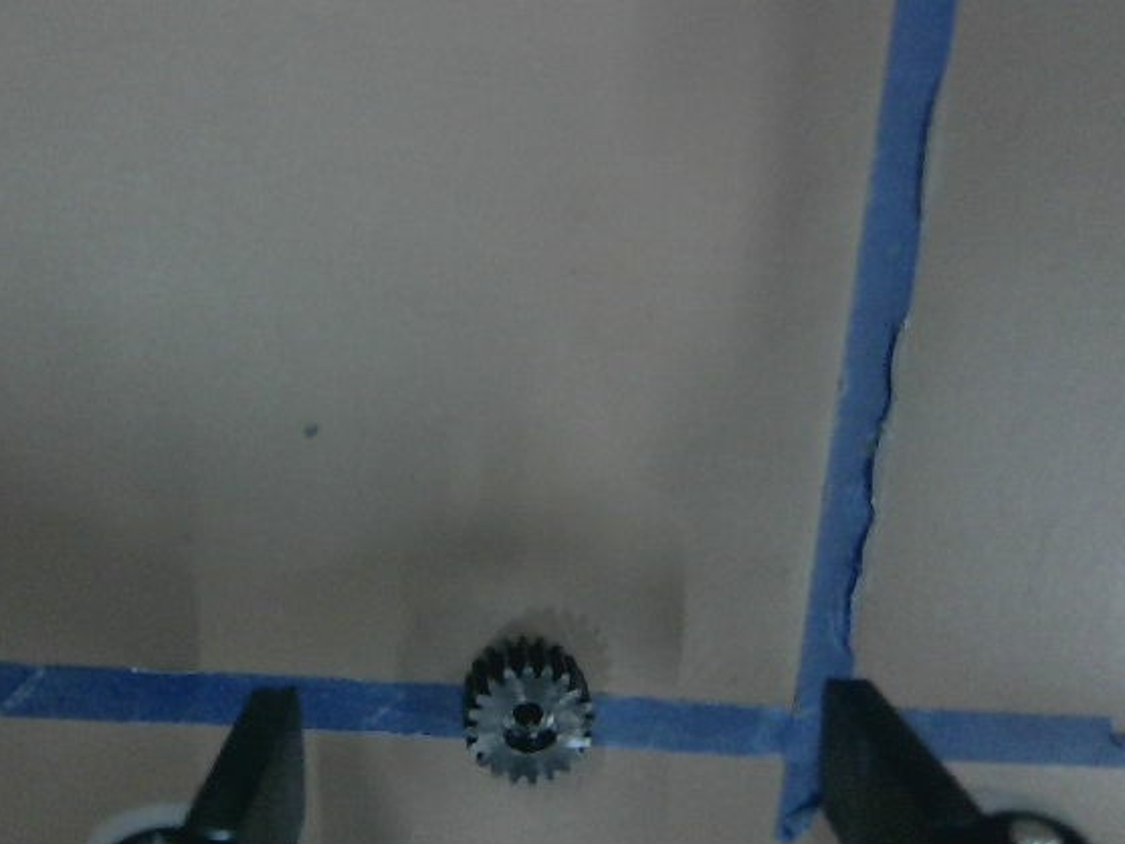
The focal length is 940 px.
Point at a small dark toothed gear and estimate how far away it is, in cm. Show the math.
Position in the image: (530, 715)
Edge pixels: (529, 641), (529, 780)
Size in the image = 780 − 641 = 139 px
Real size ≈ 2.4 cm
Distance from the camera = focal length × real size / size in the image = 940 × 2.4 / 139 = 16.2 cm
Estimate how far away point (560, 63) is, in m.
0.15
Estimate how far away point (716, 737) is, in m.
0.17
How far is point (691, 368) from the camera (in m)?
0.16
